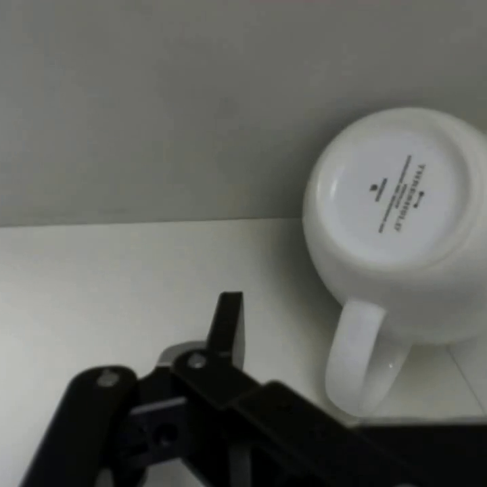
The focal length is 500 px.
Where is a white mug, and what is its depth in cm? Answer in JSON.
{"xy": [419, 218], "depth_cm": 19.7}
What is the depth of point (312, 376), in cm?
21.9
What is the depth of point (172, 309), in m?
0.180
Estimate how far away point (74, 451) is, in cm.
8.7
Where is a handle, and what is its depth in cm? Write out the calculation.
Location: (355, 342)
Edge pixels: (348, 413), (383, 308)
Apparent span = √((383 - 348)² + (413 - 308)²) = 111 px
Physical span ≈ 4.7 cm
Distance = focal length · physical span / apparent span = 500 · 4.7 / 111 = 21.2 cm
